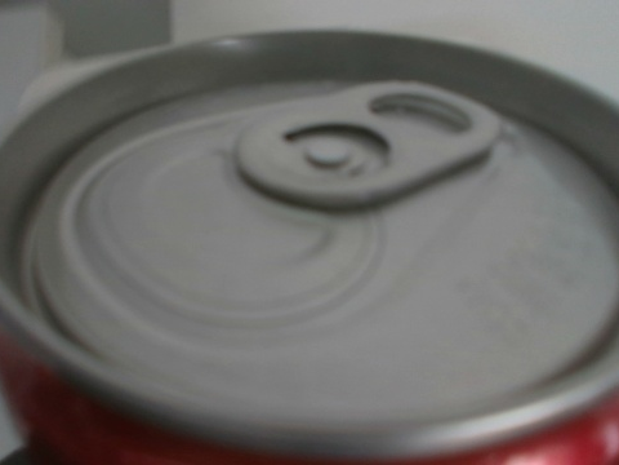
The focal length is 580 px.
proximity winner the surface at (324, 429) vs the red cola can at pixel (312, 260):
surface at (324, 429)
the surface at (503, 190) camera depth (inches):
9
the surface at (44, 225) distance to camera (inches):
9
extra camera distance the surface at (422, 133) compared to the surface at (440, 411) (inches):
4
depth to the surface at (31, 345) (inches):
7
the surface at (298, 424) range from camera (inches):
6
the red cola can at pixel (312, 260) distance from the surface at (503, 190) (inches):
3
